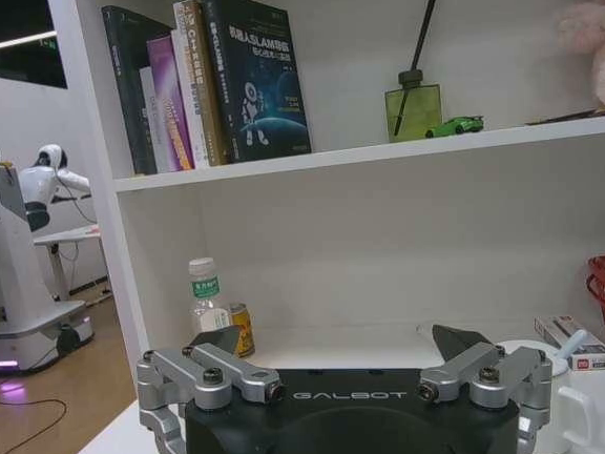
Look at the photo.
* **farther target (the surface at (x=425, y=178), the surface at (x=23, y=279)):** the surface at (x=23, y=279)
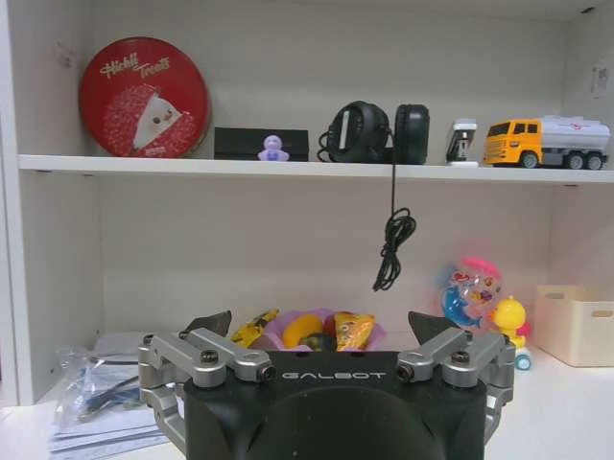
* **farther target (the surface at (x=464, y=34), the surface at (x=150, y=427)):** the surface at (x=464, y=34)
